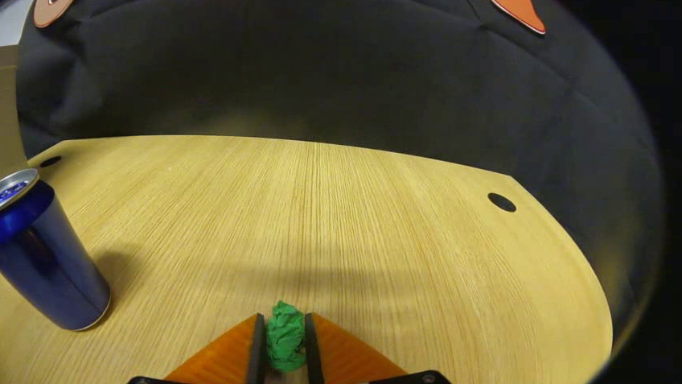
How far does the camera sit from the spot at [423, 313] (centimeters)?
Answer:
roughly 17.6 cm
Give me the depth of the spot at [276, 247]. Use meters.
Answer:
roughly 0.209 m
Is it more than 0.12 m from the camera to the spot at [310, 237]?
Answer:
yes
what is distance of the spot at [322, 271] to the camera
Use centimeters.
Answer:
roughly 19.6 cm
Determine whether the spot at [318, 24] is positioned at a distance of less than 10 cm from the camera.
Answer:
no
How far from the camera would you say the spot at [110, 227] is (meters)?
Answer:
roughly 0.174 m
